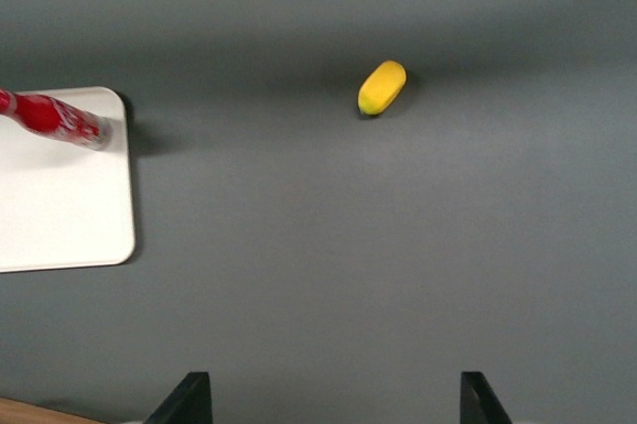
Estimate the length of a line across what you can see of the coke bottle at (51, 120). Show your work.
Real span ≈ 5.1 cm
Edge pixels: (47, 137), (57, 99)
Span in pixels = √((57 − 47)² + (137 − 99)²) = 39 px
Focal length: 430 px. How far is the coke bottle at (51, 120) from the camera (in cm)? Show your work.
Depth = focal length × real span / span in pixels = 430 × 5.1 / 39 = 56.2 cm
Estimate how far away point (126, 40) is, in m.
0.64
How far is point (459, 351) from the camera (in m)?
0.65
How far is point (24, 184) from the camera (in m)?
0.65
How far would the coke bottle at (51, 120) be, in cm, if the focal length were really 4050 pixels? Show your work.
Depth = focal length × real span / span in pixels = 4050 × 5.1 / 39 = 529.6 cm
